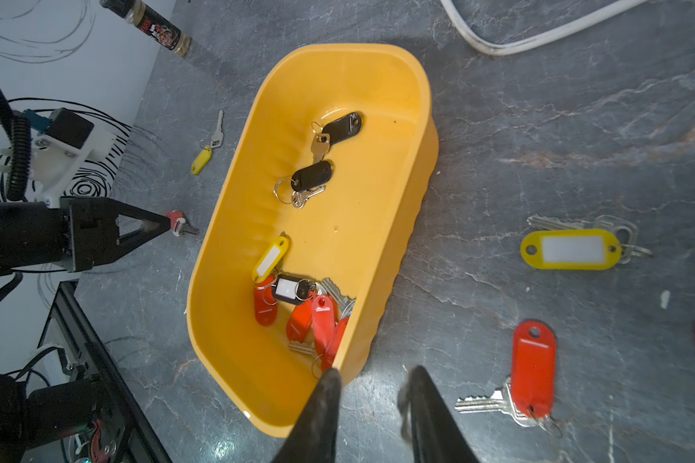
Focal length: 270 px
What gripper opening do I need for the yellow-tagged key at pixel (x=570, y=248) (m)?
From the image, the width of the yellow-tagged key at pixel (x=570, y=248) is estimated at 0.022 metres.
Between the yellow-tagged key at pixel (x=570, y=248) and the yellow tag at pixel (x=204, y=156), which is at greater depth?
Between the yellow-tagged key at pixel (x=570, y=248) and the yellow tag at pixel (x=204, y=156), the one lying at greater depth is the yellow tag.
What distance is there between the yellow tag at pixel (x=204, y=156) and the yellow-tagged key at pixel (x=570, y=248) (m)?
Measured in 3D, the distance from the yellow tag at pixel (x=204, y=156) to the yellow-tagged key at pixel (x=570, y=248) is 0.423 metres.
